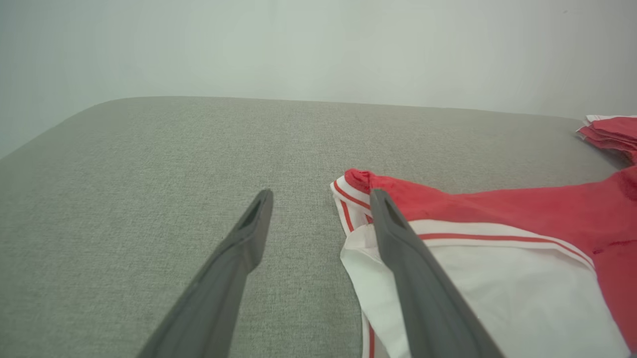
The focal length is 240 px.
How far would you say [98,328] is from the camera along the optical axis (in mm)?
141

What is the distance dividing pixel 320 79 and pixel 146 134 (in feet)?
1.347

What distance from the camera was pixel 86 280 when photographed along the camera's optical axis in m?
0.159

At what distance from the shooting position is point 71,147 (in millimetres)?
280

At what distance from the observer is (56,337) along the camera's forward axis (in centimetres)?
13.5

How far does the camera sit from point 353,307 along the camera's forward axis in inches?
6.43

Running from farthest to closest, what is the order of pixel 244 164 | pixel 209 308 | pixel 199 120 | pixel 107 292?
pixel 199 120 → pixel 244 164 → pixel 107 292 → pixel 209 308

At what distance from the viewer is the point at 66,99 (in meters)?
0.551

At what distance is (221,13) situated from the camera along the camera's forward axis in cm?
48.6

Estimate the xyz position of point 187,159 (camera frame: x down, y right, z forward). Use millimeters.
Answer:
(-34, -142, 259)

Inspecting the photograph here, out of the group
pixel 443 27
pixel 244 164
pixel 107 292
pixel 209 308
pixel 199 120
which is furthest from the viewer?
pixel 443 27

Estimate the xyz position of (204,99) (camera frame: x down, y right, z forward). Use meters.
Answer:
(-0.163, -0.203, 0.425)

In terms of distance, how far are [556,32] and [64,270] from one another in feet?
3.148

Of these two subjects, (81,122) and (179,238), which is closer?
(179,238)

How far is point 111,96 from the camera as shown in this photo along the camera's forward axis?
1.839ft

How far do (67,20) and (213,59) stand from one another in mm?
303

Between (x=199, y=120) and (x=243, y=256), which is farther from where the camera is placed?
(x=199, y=120)

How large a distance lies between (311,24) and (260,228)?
567 mm

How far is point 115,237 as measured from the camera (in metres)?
0.183

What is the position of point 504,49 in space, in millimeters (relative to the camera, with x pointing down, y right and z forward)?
(-346, 455, 564)

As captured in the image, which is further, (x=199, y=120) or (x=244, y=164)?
(x=199, y=120)

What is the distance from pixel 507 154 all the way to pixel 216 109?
429 millimetres
